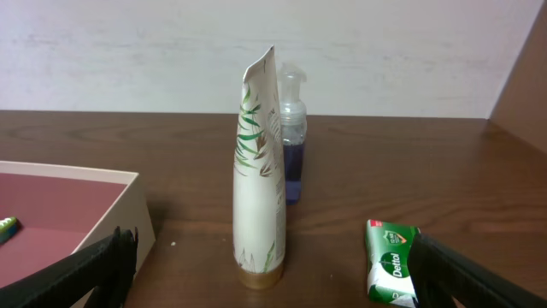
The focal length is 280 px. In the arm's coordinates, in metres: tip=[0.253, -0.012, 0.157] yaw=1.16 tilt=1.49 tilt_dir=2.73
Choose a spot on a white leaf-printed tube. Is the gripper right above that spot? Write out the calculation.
White leaf-printed tube: pixel (259, 174)
Spot straight below the gripper: below the picture
Error right in the picture ~ -0.009 m
Error up in the picture ~ 0.102 m
Picture right, in the arm's axes = (cos(yaw), sin(yaw)) = (cos(1.16), sin(1.16)) = (0.399, 0.917)
Picture up, in the arm's axes = (-sin(yaw), cos(yaw)) = (-0.917, 0.399)
Move = error right * picture right + error up * picture up = -0.009 * (0.399, 0.917) + 0.102 * (-0.917, 0.399) = (-0.097, 0.032) m
New position = tip + move = (0.253, -0.012) + (-0.097, 0.032) = (0.156, 0.020) m
Length of the move = sqrt((-0.097)**2 + 0.032**2) = 0.102 m
Lined up (within 0.02 m)? 0.102 >= 0.02, so no
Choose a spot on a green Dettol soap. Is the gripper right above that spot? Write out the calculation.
Green Dettol soap: pixel (390, 236)
Spot straight below the gripper: below the picture
Error right in the picture ~ 0.123 m
Error up in the picture ~ 0.146 m
Picture right, in the arm's axes = (cos(yaw), sin(yaw)) = (cos(1.16), sin(1.16)) = (0.399, 0.917)
Picture up, in the arm's axes = (-sin(yaw), cos(yaw)) = (-0.917, 0.399)
Move = error right * picture right + error up * picture up = 0.123 * (0.399, 0.917) + 0.146 * (-0.917, 0.399) = (-0.085, 0.171) m
New position = tip + move = (0.253, -0.012) + (-0.085, 0.171) = (0.168, 0.159) m
Length of the move = sqrt((-0.085)**2 + 0.171**2) = 0.191 m
Lined up (within 0.02 m)? 0.191 >= 0.02, so no
